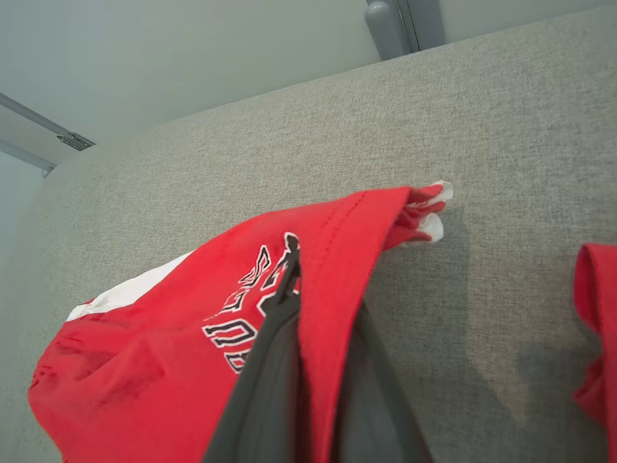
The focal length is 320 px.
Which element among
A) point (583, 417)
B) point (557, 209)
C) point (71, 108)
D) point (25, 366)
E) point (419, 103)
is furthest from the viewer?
point (71, 108)

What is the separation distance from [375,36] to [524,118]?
0.367 meters

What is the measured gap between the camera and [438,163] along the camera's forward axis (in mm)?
177

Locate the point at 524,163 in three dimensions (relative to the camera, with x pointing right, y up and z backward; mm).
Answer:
(108, 34, -156)

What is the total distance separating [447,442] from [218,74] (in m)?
0.623

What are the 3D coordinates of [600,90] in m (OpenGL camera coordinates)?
(0.146, 0.070, -0.153)

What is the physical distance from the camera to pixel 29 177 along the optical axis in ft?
2.433

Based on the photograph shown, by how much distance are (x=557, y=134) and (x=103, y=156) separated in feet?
1.498

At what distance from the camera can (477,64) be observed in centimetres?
19.4

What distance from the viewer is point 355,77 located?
0.786ft

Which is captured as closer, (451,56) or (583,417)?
(583,417)

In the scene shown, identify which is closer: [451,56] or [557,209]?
[557,209]

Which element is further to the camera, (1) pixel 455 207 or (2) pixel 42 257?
(2) pixel 42 257

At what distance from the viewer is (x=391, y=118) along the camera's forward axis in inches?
8.07

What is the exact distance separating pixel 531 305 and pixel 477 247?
0.033m

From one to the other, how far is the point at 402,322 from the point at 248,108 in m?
0.229

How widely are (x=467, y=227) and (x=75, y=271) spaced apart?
359 mm

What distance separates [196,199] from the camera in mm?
263

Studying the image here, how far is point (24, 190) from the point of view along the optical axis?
0.732m

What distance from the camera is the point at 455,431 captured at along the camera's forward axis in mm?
133

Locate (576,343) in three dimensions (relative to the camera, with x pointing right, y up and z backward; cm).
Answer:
(10.7, -4.5, -12.4)

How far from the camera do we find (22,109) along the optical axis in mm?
722

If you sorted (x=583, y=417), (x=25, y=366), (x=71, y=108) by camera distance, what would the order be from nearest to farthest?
(x=583, y=417) → (x=25, y=366) → (x=71, y=108)
